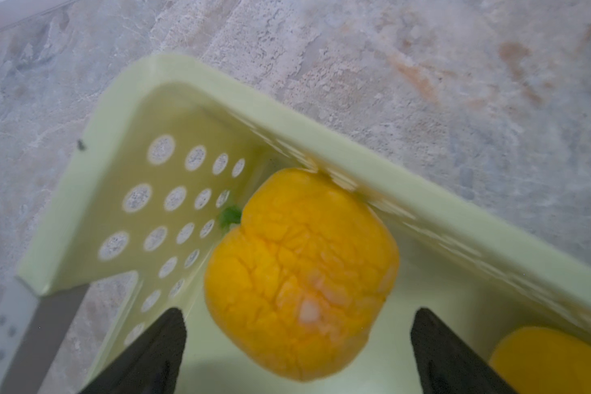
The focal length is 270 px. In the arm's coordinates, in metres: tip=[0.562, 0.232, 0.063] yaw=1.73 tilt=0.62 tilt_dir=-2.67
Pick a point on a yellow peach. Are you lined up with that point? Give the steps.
Yellow peach: at (299, 262)
Going straight down, the gripper lands at: (302, 324)
Error right in the picture ≈ 0.002 m
Error up in the picture ≈ 0.022 m
Picture right, in the arm's axes = (cos(yaw), sin(yaw)) = (cos(1.73), sin(1.73)) = (-0.159, 0.987)
Picture up, in the arm's axes = (-sin(yaw), cos(yaw)) = (-0.987, -0.159)
Move = error right · picture right + error up · picture up = 0.002 · (-0.159, 0.987) + 0.022 · (-0.987, -0.159) = (-0.022, -0.002) m
New position = tip + move = (0.562, 0.232) + (-0.022, -0.002) = (0.540, 0.230) m
Length of the move = √((-0.022)² + (-0.002)²) = 0.022 m
Lined up (within 0.02 m)? 0.022 ≥ 0.02, so no
